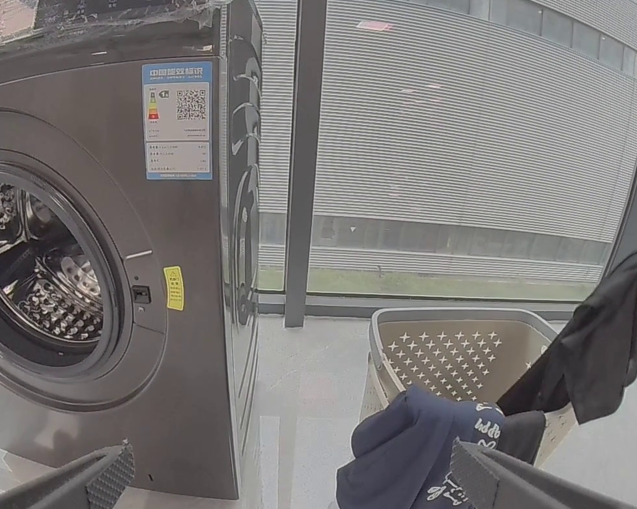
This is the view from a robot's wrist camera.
<question>How far from the camera would you say the spot at pixel (x=458, y=116) is (millimetres)?</question>
<answer>It's about 1046mm away.</answer>
<question>From this vantage point, how far off is the spot at pixel (x=392, y=480) (millimetres)?</question>
<answer>I'd say 383mm.</answer>
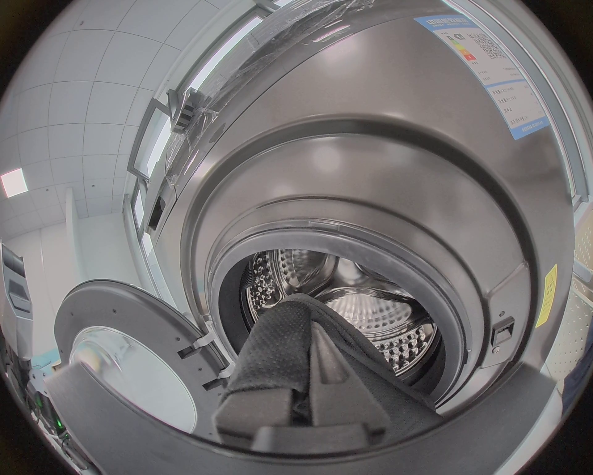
<question>How far from the camera would you say the spot at pixel (x=184, y=258) is (millimetres)?</question>
<answer>It's about 217mm away.</answer>
<question>From this vantage point, how far off is the spot at pixel (x=313, y=199) (millimetres)?</question>
<answer>I'd say 113mm.</answer>
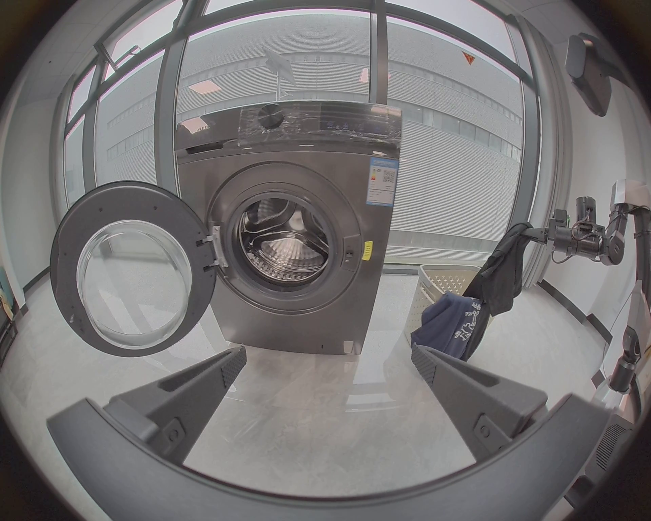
<question>How far from the camera would you say the spot at pixel (x=342, y=198) is (millimetres)?</question>
<answer>It's about 403mm away.</answer>
<question>From this vantage point, how far off is the spot at pixel (x=395, y=277) (millimetres)?</question>
<answer>I'd say 1252mm.</answer>
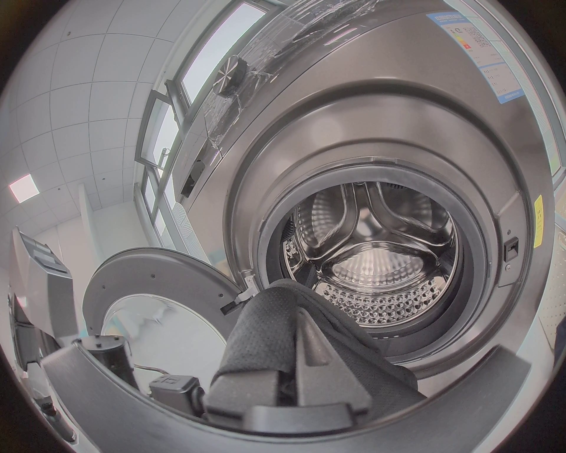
<question>How far from the camera would you say the spot at pixel (x=297, y=157) is (millimetres)?</question>
<answer>It's about 160mm away.</answer>
<question>From this vantage point, how far off is the spot at pixel (x=288, y=295) (millimetres)?</question>
<answer>I'd say 84mm.</answer>
